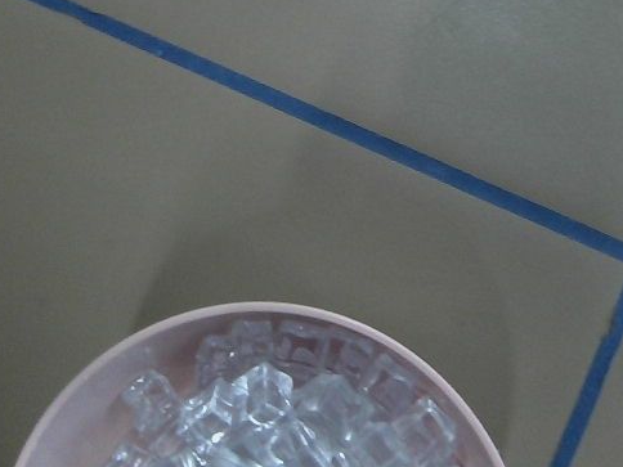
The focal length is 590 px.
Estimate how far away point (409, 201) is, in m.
0.33
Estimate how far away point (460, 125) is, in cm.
32.8
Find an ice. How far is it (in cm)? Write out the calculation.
Position in the image: (425, 430)
Edge pixels: (412, 407), (443, 463)
Span in pixels = √((443 − 412)² + (463 − 407)²) = 64 px
Real span ≈ 2.8 cm
Distance = focal length × real span ÷ span in pixels = 590 × 2.8 ÷ 64 = 25.8 cm
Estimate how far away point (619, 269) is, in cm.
32.0
